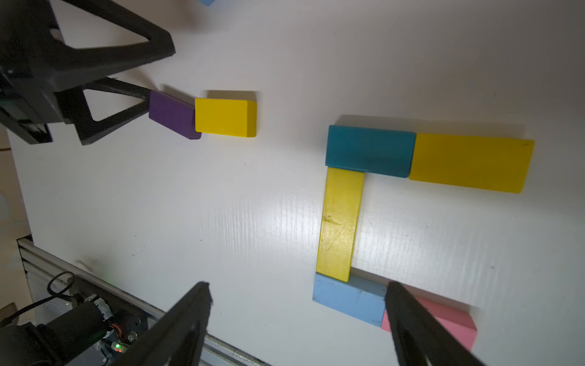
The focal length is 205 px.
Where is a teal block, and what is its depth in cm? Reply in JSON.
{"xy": [370, 150], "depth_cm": 14.8}
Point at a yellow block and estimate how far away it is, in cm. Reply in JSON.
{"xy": [471, 162], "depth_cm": 12.9}
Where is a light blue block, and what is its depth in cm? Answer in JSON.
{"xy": [348, 299], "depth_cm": 17.5}
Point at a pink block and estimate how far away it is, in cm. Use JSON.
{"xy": [456, 324], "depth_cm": 15.0}
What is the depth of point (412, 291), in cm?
16.8
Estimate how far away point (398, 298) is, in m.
0.089
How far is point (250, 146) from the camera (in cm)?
19.5
